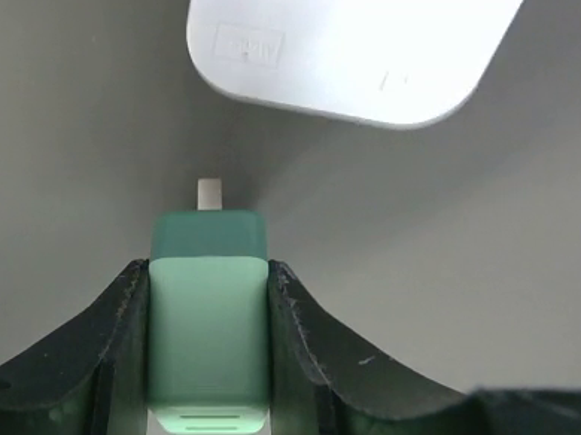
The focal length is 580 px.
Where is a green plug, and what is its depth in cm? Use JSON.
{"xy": [209, 382], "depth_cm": 12.6}
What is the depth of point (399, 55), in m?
0.12
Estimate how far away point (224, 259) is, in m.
0.14
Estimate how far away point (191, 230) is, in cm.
14.0
